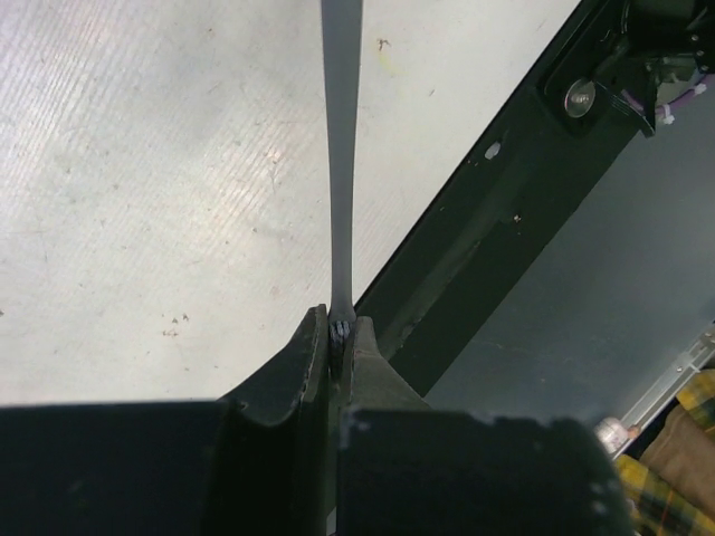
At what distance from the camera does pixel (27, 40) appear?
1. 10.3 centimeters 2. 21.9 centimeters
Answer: 2.
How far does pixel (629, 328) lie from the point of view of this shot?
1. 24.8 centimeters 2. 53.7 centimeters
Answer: 2.
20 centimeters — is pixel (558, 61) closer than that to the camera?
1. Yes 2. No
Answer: 2.
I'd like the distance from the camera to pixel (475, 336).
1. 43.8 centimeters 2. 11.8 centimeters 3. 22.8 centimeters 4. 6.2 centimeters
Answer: 1.
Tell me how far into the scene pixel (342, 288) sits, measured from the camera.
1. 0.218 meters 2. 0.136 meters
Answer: 2.
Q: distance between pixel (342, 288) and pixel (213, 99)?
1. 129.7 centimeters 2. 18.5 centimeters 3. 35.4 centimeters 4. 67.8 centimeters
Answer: 2.
